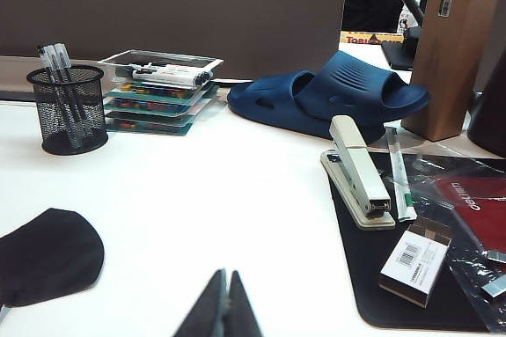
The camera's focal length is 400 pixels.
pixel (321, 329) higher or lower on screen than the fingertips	lower
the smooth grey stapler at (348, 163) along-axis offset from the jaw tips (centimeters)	30.3
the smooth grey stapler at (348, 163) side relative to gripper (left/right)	right
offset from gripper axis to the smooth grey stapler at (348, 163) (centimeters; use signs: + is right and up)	(9.8, -19.2)
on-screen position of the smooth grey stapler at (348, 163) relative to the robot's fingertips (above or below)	above
